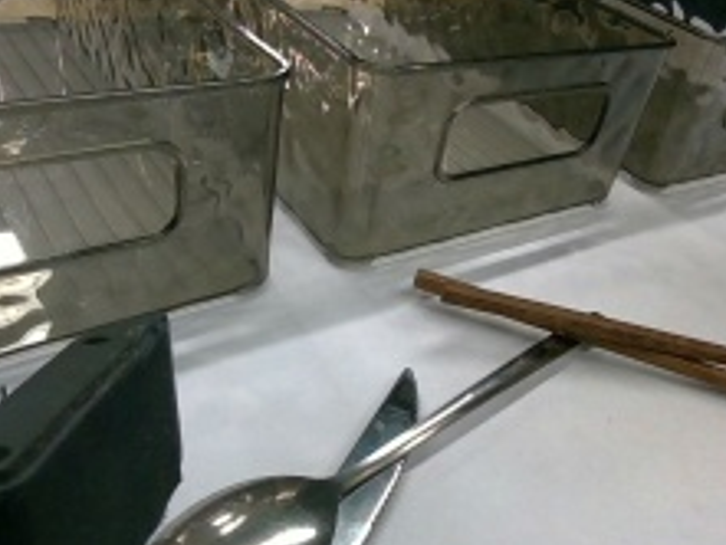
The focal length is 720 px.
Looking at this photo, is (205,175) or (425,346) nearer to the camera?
(205,175)

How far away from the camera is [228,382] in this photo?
0.210 meters

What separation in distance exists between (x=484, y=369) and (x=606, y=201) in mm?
143

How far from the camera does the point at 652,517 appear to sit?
18.9cm

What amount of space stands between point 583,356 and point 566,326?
13 millimetres

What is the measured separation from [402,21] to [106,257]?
12.54 inches

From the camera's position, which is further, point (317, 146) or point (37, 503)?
point (317, 146)

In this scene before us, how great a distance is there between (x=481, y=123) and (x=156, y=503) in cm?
30.7

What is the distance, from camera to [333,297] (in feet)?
0.815

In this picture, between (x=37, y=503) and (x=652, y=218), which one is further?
(x=652, y=218)

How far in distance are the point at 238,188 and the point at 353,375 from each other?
6.6 cm

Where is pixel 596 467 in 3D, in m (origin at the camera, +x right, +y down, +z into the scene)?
(0.068, 0.057, 0.201)

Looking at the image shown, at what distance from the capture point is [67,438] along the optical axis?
0.069 m

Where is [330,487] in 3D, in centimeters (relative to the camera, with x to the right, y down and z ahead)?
(-0.8, 5.4, 17.7)

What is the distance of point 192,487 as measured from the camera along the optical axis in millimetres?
180

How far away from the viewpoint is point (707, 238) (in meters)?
0.318

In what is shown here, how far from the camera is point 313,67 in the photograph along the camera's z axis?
239 mm

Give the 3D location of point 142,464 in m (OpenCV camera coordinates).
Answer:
(-0.027, 0.024, 0.088)

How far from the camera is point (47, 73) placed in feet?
1.161

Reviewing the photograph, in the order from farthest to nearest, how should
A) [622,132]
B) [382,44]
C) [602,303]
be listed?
[382,44], [622,132], [602,303]

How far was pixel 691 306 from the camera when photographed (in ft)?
0.897

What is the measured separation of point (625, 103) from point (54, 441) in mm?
274

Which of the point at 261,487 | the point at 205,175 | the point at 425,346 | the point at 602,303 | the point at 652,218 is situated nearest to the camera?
the point at 261,487
